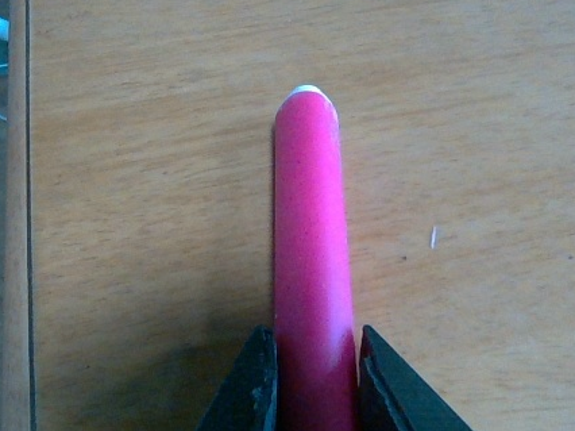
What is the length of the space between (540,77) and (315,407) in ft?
0.428

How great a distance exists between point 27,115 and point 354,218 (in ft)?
0.320

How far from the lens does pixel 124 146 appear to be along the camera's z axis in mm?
144

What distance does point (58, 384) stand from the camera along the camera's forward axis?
104 millimetres

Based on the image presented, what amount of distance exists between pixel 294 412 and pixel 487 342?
0.049 m

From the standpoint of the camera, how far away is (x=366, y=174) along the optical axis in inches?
5.58

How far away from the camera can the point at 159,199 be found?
13.4 cm

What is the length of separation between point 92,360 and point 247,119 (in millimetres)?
78

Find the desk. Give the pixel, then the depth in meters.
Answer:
(498, 115), 0.158 meters

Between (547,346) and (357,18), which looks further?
(357,18)

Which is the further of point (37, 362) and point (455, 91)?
point (455, 91)

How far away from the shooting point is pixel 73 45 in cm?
17.0

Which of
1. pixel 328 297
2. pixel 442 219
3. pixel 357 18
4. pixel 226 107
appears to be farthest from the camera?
pixel 357 18

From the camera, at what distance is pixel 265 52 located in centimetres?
17.1

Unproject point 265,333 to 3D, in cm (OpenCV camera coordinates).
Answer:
(-0.4, 2.0, 9.3)

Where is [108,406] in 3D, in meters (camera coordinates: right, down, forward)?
(-0.035, 0.038, 0.102)

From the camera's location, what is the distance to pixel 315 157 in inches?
5.00

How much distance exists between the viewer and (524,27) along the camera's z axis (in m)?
0.185
